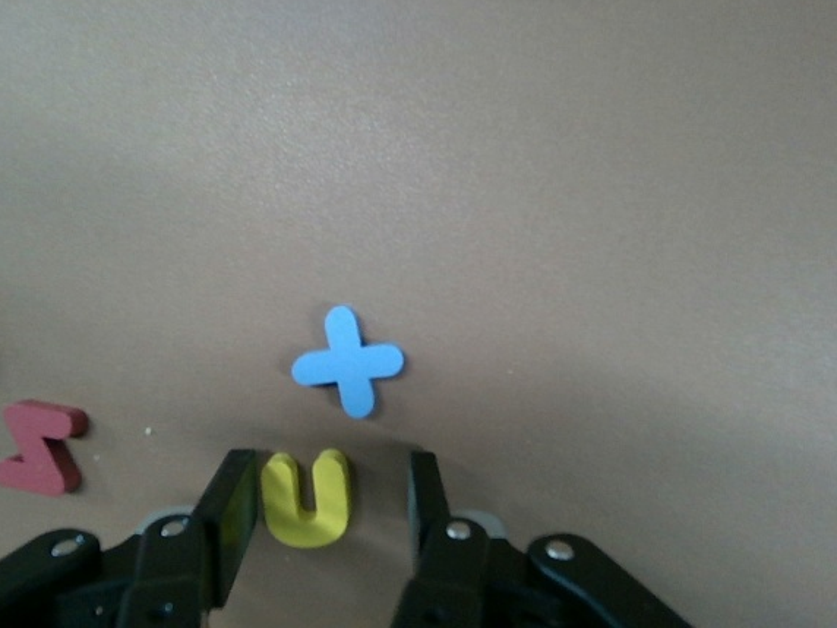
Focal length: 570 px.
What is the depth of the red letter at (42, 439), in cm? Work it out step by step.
True span ≈ 2.5 cm
Edges: (34, 492), (49, 402)
Span in pixels = √((49 - 34)² + (492 - 402)²) = 91 px
Distance = focal length · true span / span in pixels = 570 · 2.5 / 91 = 15.7 cm
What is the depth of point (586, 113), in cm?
15.5
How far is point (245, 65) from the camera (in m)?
0.162
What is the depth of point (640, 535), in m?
0.153
